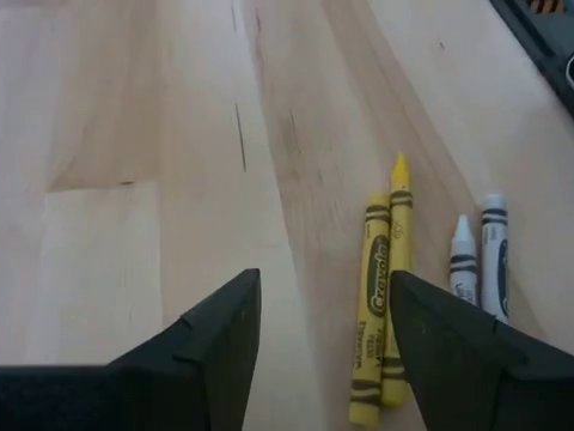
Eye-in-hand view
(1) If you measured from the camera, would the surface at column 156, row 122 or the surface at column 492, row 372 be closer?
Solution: the surface at column 492, row 372
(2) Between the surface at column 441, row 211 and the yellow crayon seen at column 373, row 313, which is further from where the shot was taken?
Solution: the surface at column 441, row 211
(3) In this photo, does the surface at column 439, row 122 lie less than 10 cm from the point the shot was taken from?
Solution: no
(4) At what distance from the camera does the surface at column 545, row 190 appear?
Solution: 15.4 cm
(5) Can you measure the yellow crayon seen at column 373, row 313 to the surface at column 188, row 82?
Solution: 13.1 cm
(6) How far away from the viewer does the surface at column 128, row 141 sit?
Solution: 16.1 cm
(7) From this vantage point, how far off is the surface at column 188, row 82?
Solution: 18.0 cm
